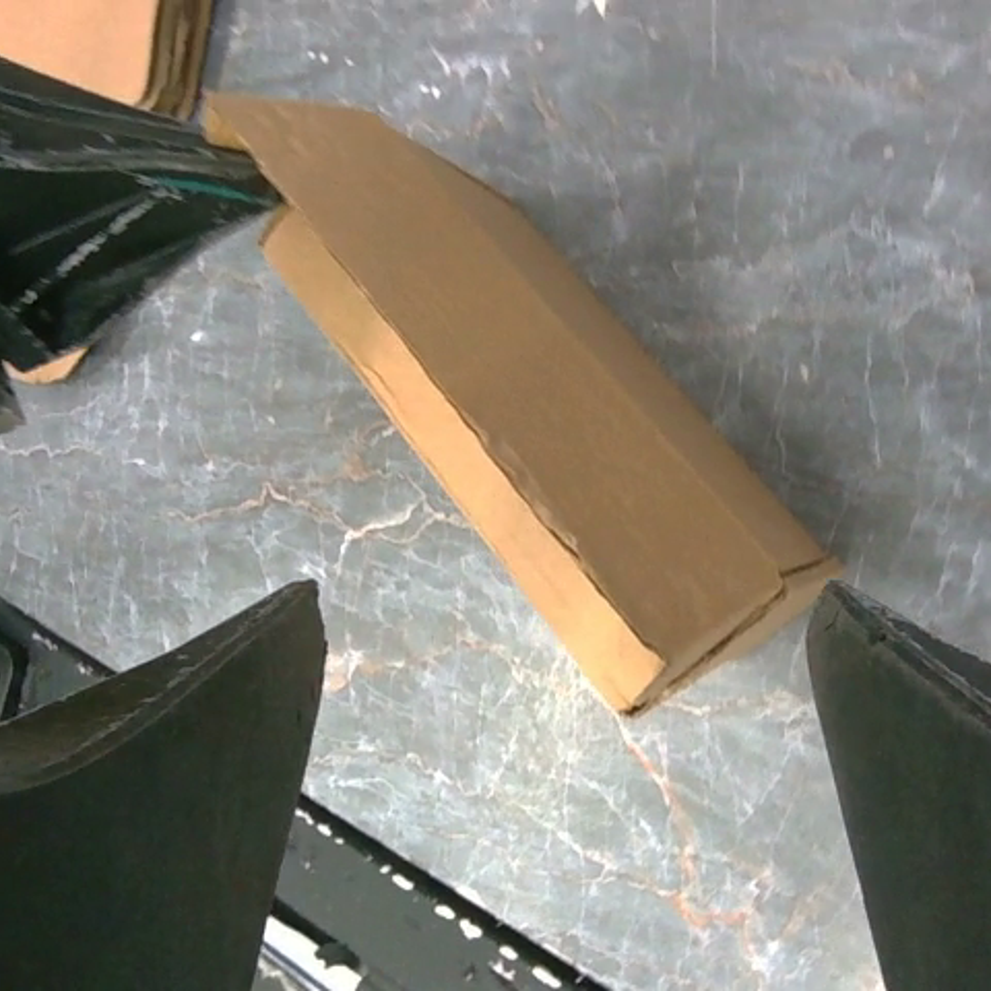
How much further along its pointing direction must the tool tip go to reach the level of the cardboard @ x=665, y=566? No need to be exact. 4 cm
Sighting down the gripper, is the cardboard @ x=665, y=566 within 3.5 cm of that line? no
